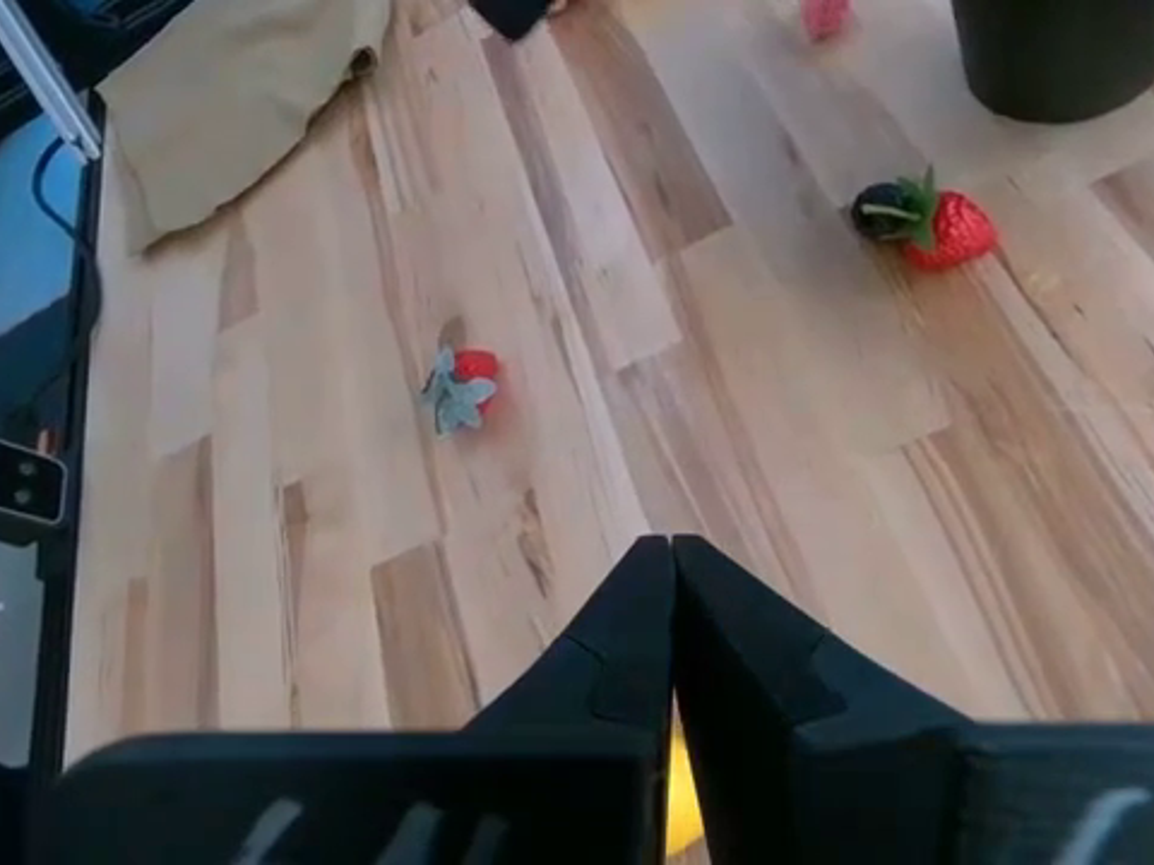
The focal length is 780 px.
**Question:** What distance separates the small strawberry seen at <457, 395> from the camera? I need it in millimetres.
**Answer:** 357

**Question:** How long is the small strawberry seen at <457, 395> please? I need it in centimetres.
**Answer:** 4.4

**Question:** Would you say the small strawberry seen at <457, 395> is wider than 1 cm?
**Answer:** yes

